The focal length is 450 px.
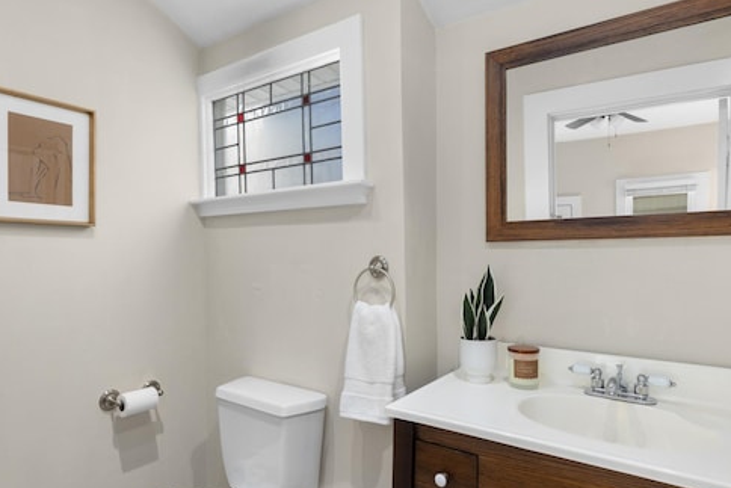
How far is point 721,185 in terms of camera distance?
1.14m

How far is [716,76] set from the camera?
1161mm

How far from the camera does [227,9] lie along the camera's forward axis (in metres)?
1.81

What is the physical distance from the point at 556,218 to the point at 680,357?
0.50 metres

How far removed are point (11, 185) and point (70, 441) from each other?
35.0 inches

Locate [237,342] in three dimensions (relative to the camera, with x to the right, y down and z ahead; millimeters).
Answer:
(-541, 421, 1880)

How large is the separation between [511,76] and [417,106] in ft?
1.02

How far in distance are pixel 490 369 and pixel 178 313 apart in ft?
4.34

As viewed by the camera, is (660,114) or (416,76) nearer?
(660,114)

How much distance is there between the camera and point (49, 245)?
154cm

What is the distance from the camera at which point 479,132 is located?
1.52 meters

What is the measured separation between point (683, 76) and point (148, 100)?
183 cm

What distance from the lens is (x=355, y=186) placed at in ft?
4.80

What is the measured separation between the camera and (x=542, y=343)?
1.37 metres

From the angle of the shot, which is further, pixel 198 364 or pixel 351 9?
pixel 198 364

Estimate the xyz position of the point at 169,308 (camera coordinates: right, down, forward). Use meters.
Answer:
(-0.82, 0.28, 1.88)

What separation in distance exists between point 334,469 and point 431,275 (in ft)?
2.56

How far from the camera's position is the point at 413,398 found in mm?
1194

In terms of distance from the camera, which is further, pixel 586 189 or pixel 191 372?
pixel 191 372

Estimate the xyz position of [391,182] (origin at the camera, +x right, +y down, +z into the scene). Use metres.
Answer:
(0.09, -0.19, 1.44)

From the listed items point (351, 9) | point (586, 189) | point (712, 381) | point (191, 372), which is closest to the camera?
point (712, 381)

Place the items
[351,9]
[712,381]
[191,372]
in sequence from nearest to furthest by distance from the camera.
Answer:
[712,381], [351,9], [191,372]

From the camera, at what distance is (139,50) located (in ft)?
5.96
